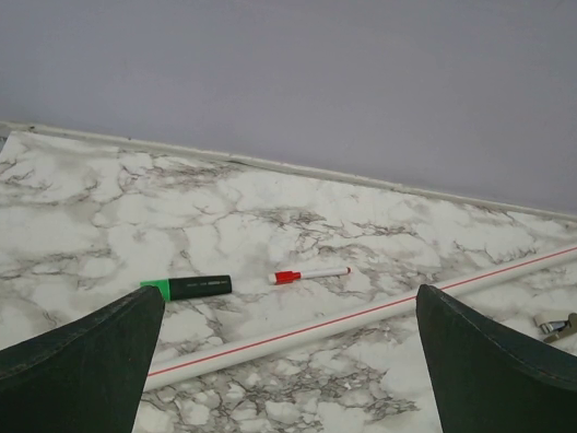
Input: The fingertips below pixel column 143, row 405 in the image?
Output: No
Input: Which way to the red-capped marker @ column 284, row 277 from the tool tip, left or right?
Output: Left
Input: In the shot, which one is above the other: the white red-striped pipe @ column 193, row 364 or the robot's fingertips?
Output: The robot's fingertips
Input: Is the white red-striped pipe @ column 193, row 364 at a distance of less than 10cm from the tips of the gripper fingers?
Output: No
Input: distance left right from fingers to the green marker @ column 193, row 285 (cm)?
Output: 13cm to the left
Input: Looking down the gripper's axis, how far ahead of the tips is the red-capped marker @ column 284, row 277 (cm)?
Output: 23cm
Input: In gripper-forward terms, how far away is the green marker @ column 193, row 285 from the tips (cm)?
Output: 20cm
